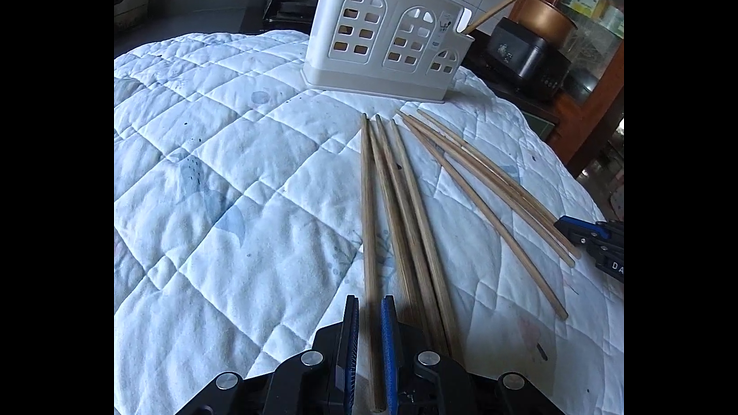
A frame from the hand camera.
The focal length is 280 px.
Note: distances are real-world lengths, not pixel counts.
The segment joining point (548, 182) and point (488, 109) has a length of 17.8 cm.
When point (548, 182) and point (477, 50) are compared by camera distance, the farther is point (477, 50).
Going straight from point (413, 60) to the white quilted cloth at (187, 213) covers 28.1 cm.
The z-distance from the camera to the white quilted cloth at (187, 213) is 13.8 cm.
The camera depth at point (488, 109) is 42.7 cm.
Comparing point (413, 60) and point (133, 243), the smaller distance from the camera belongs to point (133, 243).
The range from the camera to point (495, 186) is 24.9 cm.
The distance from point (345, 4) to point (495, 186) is 23.2 cm.
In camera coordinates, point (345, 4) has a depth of 21.8 cm.
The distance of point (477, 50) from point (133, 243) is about 141.1 cm.
